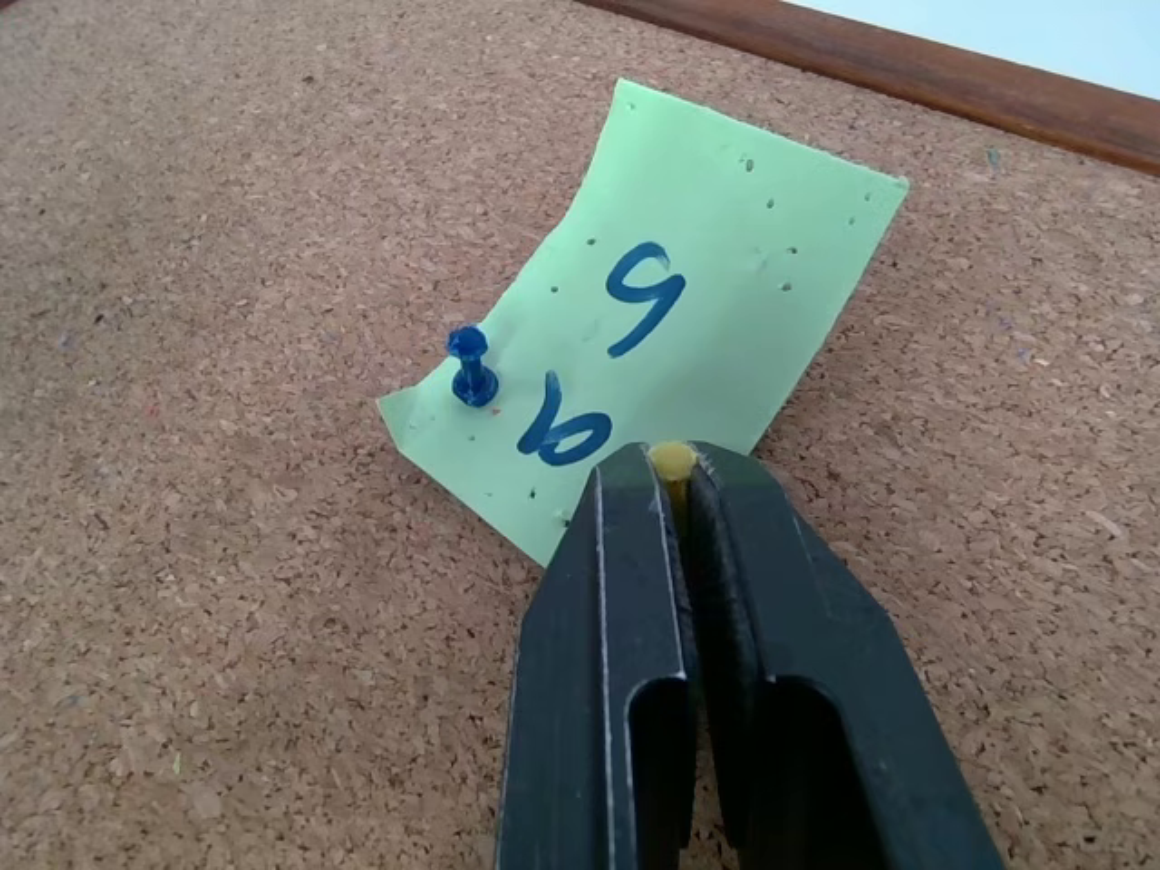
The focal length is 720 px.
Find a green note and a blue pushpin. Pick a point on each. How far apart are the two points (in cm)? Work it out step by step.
Green note: at (709, 272), depth ≈ 11.4 cm
Blue pushpin: at (473, 361), depth ≈ 10.9 cm
Gap across the image ≈ 4.0 cm
Depth gap = 11.4 − 10.9 = 0.5 cm
Total distance = √(gap across the image² + depth gap²) = √(4.0² + 0.5²) = 4.0 cm
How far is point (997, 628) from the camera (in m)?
0.090
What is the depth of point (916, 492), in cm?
10.1
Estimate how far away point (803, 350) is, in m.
0.105
